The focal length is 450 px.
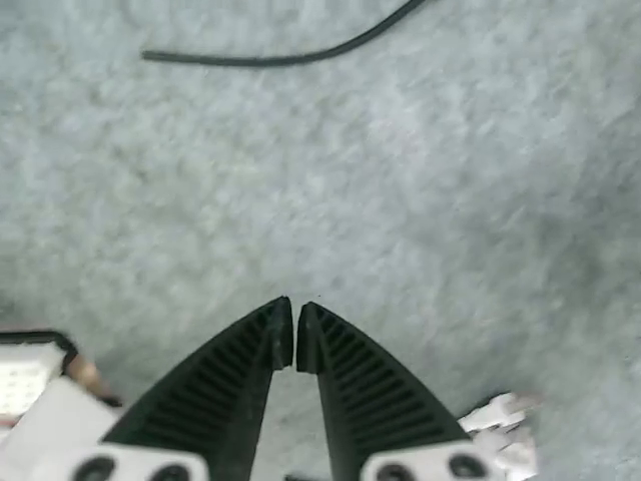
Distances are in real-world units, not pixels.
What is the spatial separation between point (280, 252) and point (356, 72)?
0.285ft

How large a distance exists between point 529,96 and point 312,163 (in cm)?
9.0

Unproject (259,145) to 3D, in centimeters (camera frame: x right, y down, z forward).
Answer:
(-3.0, -4.0, 19.1)

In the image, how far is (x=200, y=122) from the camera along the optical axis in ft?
0.614

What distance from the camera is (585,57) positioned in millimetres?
171

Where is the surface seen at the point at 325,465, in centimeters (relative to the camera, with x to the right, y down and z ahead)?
(-0.3, 13.9, 28.1)

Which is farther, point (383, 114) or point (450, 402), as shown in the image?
point (450, 402)

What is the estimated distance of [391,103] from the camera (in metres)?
0.180

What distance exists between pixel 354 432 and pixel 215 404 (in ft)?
0.091

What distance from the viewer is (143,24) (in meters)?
0.171

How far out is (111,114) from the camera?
18.7cm

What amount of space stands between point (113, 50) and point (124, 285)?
0.109m

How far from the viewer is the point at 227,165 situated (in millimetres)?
195

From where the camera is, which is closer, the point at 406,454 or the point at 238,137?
the point at 406,454

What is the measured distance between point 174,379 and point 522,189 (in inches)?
6.36

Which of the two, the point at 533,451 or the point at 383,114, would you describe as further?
the point at 533,451

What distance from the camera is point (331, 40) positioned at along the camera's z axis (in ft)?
0.560

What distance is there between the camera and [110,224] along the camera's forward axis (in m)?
0.210

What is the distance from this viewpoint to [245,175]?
7.75 inches

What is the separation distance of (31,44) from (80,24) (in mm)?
23

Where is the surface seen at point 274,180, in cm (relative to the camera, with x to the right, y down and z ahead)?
(-2.4, -2.6, 19.7)

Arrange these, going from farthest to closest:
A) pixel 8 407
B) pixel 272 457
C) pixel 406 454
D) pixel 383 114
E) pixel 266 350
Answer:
pixel 272 457 → pixel 8 407 → pixel 383 114 → pixel 266 350 → pixel 406 454

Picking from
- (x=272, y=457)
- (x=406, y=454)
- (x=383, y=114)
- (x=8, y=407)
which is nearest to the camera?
(x=406, y=454)
